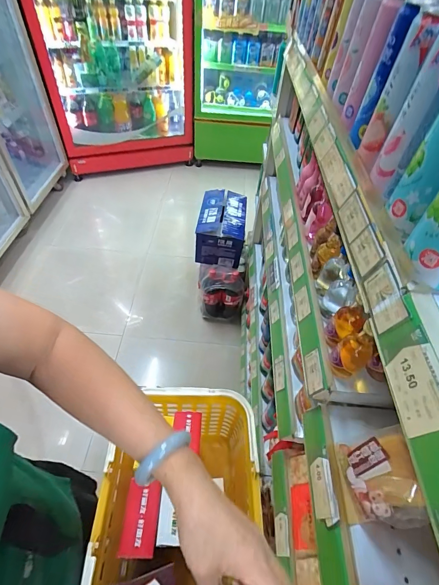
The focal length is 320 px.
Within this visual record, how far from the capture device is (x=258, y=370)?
1.013 metres

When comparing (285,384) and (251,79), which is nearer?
(285,384)

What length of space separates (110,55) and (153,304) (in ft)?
5.241

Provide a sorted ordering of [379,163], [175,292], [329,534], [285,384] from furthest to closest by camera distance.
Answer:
[175,292], [285,384], [329,534], [379,163]

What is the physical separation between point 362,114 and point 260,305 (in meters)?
0.809

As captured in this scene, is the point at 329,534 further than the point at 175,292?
No

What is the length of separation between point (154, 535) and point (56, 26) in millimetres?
2454

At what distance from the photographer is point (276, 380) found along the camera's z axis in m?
0.662

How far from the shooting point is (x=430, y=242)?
238 millimetres

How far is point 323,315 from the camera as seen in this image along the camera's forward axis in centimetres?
48.4

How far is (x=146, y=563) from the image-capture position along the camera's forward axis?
547 mm

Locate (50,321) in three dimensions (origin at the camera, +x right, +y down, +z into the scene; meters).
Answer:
(-0.178, 0.030, 0.334)

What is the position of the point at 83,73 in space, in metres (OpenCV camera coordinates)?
(-0.863, -1.389, 2.010)

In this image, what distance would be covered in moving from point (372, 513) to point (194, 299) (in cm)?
171.5

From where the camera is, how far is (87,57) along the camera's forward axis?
197.5cm

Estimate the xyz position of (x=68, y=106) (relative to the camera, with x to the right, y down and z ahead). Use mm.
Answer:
(-1021, -1263, 2148)

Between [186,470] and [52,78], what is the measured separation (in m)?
2.512

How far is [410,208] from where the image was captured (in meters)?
0.274

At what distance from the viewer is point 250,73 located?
2.277 m

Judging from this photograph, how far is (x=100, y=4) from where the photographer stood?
1850 millimetres

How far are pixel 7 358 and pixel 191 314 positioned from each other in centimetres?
166.7

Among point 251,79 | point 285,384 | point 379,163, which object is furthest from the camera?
point 251,79

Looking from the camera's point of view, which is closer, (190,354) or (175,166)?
(190,354)
